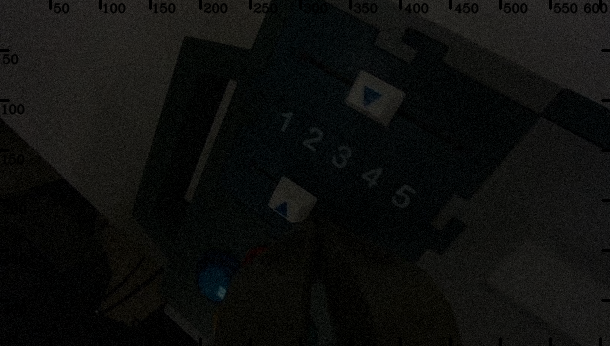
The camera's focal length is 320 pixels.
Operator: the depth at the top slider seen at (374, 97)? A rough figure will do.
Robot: Roughly 11 centimeters
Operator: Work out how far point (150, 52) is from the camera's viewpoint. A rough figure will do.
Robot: Roughly 27 centimeters
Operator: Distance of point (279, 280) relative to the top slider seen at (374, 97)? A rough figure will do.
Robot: Roughly 7 centimeters
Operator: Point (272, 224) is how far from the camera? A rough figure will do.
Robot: Roughly 16 centimeters
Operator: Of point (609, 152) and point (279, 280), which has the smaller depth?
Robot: Point (279, 280)
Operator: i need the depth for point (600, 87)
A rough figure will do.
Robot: Roughly 17 centimeters
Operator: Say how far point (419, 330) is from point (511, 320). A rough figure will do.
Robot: Roughly 9 centimeters
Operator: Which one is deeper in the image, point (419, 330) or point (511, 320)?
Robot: Point (511, 320)
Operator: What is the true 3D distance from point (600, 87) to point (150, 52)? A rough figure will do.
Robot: Roughly 31 centimeters
